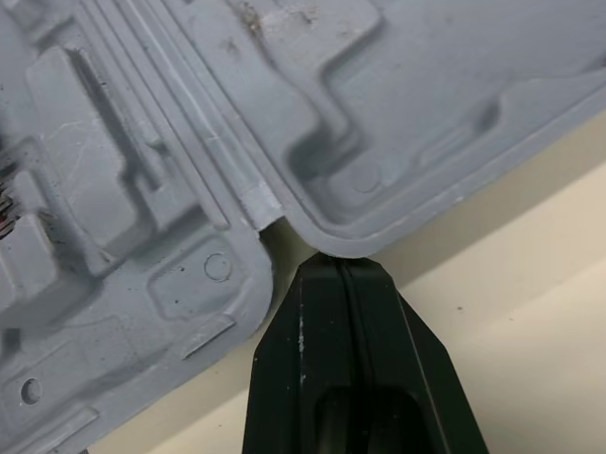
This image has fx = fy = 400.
**Question:** Distance of the point at [398, 36] relative to the point at [142, 18]? Use inches. Roughly is fine. Leave out the unit.
**Answer:** 3

**Question:** Range to the point at [142, 18]? Use inches. Roughly is fine. Leave out the unit.
**Answer:** 4

**Question:** Compute the norm of the vector from the point at [117, 125] to the point at [118, 208]. Use inches. Roughly is fine. Leave out the unit.
**Answer:** 1

**Question:** Depth reading at the point at [245, 206]? Use inches. Roughly is fine. Leave out the unit.
**Answer:** 4

**Question:** The point at [245, 206] to the point at [603, 264], how far? Use inches. Roughly is fine. Leave out the unit.
**Answer:** 3

**Question:** Find the depth of the point at [117, 125]. Use inches. Roughly is fine. Leave out the unit.
**Answer:** 4

**Question:** Tell me if the point at [118, 208] is beyond 6 inches from the camera. Reply YES or NO.
**Answer:** NO

**Question:** Find the distance between the point at [603, 264] and the camera. Use inches. Roughly is fine. Leave out the unit.
**Answer:** 4

